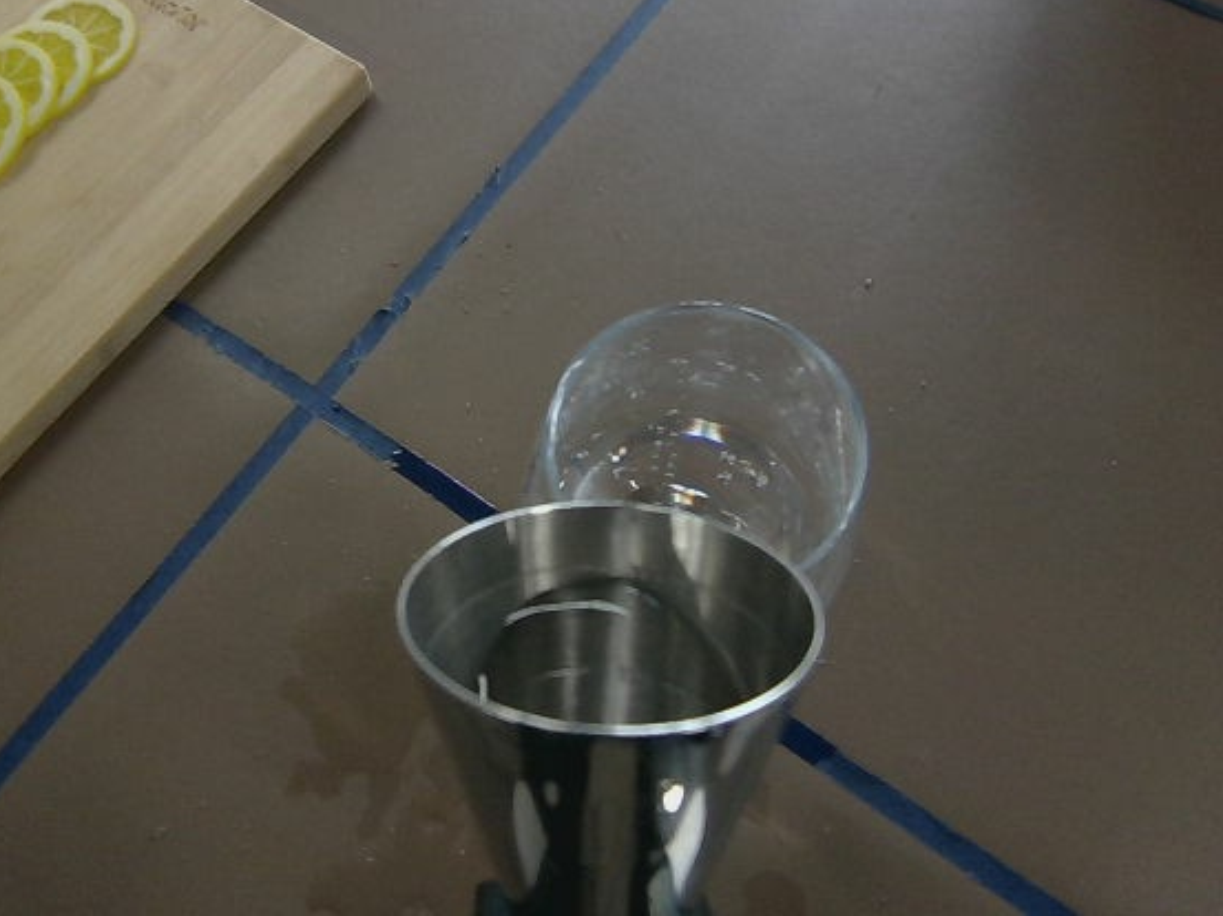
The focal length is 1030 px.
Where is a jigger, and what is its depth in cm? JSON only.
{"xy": [613, 656], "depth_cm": 20.8}
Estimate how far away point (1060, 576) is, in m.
0.378
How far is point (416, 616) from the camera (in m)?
0.193
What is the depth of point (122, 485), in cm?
41.7
